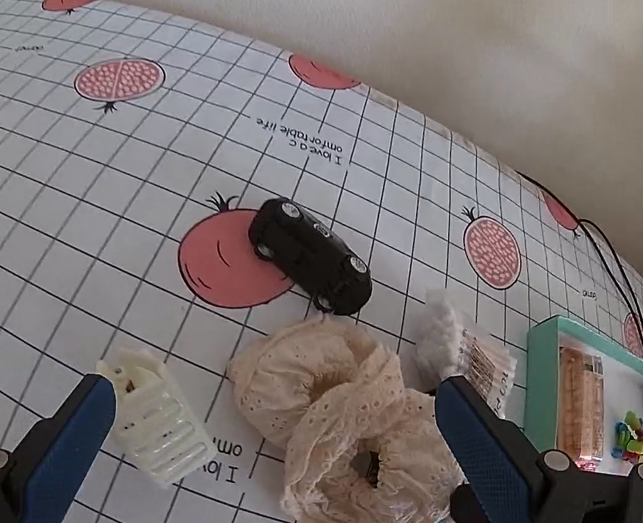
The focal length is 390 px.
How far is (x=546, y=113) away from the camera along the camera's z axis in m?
0.359

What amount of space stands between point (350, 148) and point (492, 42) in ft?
0.698

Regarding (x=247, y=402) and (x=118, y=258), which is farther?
(x=118, y=258)

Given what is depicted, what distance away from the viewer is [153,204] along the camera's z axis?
202 millimetres

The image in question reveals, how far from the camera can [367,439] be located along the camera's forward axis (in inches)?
5.86

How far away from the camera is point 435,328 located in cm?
19.8

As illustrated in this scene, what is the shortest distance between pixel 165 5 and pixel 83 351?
1.332 feet

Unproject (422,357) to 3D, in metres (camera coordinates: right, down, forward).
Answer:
(0.055, 0.051, 0.198)

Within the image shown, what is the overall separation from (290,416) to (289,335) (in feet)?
0.121

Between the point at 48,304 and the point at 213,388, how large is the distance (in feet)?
0.309

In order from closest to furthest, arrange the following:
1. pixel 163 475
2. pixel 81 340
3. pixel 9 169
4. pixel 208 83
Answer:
pixel 163 475
pixel 81 340
pixel 9 169
pixel 208 83

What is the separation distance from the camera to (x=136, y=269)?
182 mm

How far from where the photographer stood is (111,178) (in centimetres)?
20.0

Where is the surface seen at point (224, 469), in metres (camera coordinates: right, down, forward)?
(-0.042, 0.095, 0.154)

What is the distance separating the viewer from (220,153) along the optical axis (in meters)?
0.236

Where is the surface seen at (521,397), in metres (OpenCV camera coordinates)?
(0.142, 0.092, 0.232)

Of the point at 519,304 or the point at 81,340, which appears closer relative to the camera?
the point at 81,340

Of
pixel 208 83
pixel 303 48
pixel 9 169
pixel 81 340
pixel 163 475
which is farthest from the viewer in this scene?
pixel 303 48

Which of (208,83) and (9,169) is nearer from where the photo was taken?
(9,169)

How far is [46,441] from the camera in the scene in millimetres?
61

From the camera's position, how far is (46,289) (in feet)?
0.519

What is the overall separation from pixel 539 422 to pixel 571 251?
20.6cm

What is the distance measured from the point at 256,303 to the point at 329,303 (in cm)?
3.9
